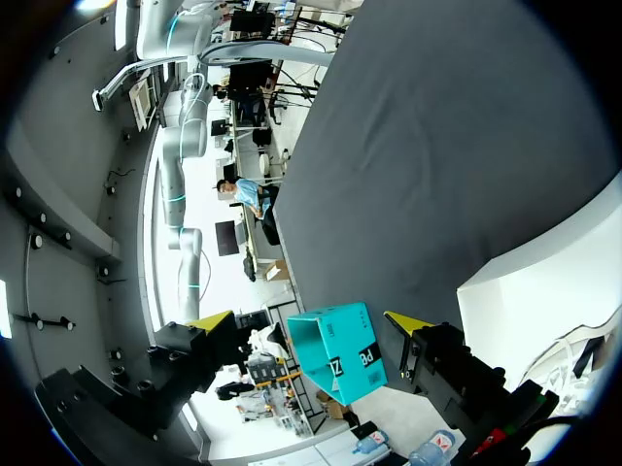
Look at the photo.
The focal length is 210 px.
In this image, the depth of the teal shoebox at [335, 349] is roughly 0.48 metres.
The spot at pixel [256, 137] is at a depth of 3.62 metres.
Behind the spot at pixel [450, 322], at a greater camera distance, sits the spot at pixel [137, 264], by 2.05 metres.
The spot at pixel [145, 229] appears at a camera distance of 2.58 metres.
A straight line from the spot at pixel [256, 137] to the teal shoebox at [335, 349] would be 4.04 metres long.
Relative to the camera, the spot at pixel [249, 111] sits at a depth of 2.81 metres.
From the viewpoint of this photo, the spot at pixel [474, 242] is 0.25 metres away.
